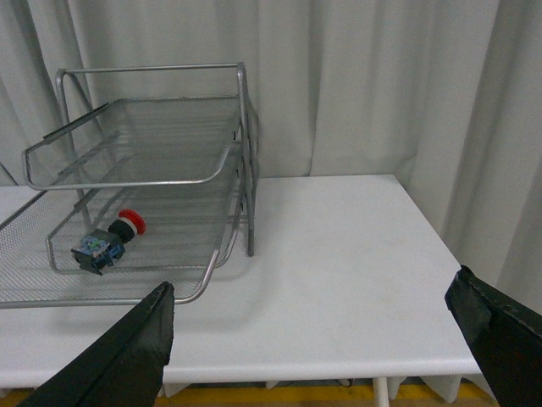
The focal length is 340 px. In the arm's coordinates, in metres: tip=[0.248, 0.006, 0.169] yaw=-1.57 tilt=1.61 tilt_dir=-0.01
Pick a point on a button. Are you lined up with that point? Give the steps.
Button: pixel (107, 241)
Where the gripper would land if it went straight down: below the picture
Offset right in the picture ≈ -0.193 m
Offset up in the picture ≈ 0.232 m
Picture right, in the arm's axes = (cos(yaw), sin(yaw)) = (cos(-1.57), sin(-1.57)) = (0.001, -1.000)
Picture up, in the arm's axes = (-sin(yaw), cos(yaw)) = (1.000, 0.001)
Move = offset right × picture right + offset up × picture up = -0.193 × (0.001, -1.000) + 0.232 × (1.000, 0.001) = (0.232, 0.193) m
Target = tip + move = (0.248, 0.006) + (0.232, 0.193) = (0.480, 0.199) m
Length of the move = √(0.232² + 0.193²) = 0.302 m
Lined up (within 0.02 m)? 0.302 ≥ 0.02, so no
